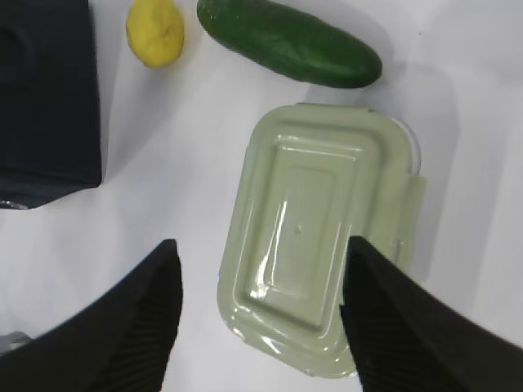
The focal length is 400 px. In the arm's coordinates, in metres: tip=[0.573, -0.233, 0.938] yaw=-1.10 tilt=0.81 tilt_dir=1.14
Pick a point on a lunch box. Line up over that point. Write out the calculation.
Lunch box: at (322, 237)
Going straight down, the gripper lands at: (393, 256)
Gap right in the image ≈ -0.022 m
Gap up in the image ≈ 0.011 m
Image right, in the arm's axes = (cos(yaw), sin(yaw)) = (cos(-1.10), sin(-1.10)) = (0.454, -0.891)
Image up, in the arm's axes = (-sin(yaw), cos(yaw)) = (0.891, 0.454)
Move = gap right * image right + gap up * image up = -0.022 * (0.454, -0.891) + 0.011 * (0.891, 0.454) = (0.000, 0.025) m
Goal = tip + move = (0.573, -0.233) + (0.000, 0.025) = (0.573, -0.208) m
Length of the move = sqrt(0.000^2 + 0.025^2) = 0.025 m
Lined up before the move (within 0.02 m)? 0.025 >= 0.02, so no
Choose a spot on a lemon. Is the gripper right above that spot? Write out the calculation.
Lemon: at (154, 30)
Going straight down, the gripper lands at: (393, 256)
Gap right in the image ≈ -0.180 m
Gap up in the image ≈ 0.195 m
Image right, in the arm's axes = (cos(yaw), sin(yaw)) = (cos(-1.10), sin(-1.10)) = (0.454, -0.891)
Image up, in the arm's axes = (-sin(yaw), cos(yaw)) = (0.891, 0.454)
Move = gap right * image right + gap up * image up = -0.180 * (0.454, -0.891) + 0.195 * (0.891, 0.454) = (0.092, 0.249) m
Goal = tip + move = (0.573, -0.233) + (0.092, 0.249) = (0.665, 0.016) m
Length of the move = sqrt(0.092^2 + 0.249^2) = 0.265 m
Lined up (within 0.02 m)? 0.265 >= 0.02, so no
